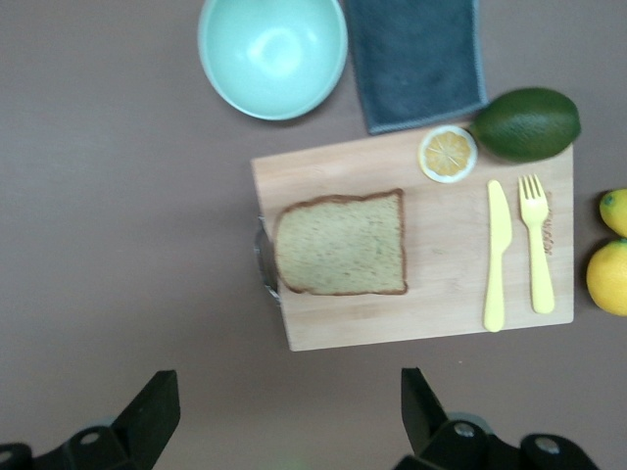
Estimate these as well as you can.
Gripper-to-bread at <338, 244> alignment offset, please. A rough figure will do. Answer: 4cm to the right, 2cm up.
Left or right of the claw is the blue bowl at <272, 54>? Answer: Left.
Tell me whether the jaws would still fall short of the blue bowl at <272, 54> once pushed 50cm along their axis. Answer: No.
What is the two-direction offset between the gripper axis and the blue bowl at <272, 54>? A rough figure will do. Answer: 3cm to the left, 22cm up.
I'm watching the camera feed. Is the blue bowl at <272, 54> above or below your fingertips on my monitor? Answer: Above.
